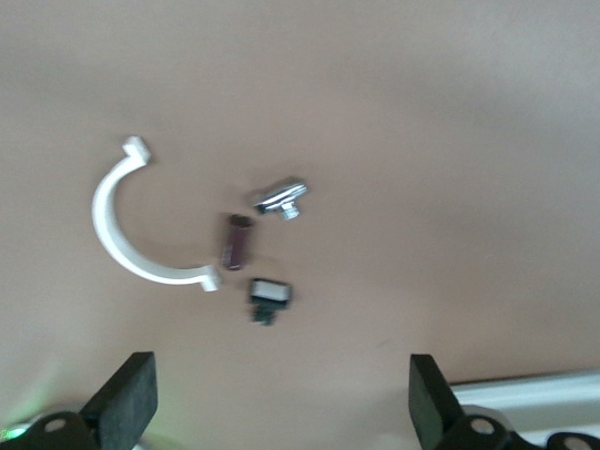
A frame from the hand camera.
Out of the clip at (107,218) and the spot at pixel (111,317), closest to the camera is the clip at (107,218).
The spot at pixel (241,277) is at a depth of 544 mm.
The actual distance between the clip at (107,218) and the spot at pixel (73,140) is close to 93 mm.
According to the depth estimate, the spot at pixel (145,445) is 695 mm from the camera.
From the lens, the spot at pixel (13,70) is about 428 mm away.
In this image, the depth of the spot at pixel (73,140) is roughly 462 mm.
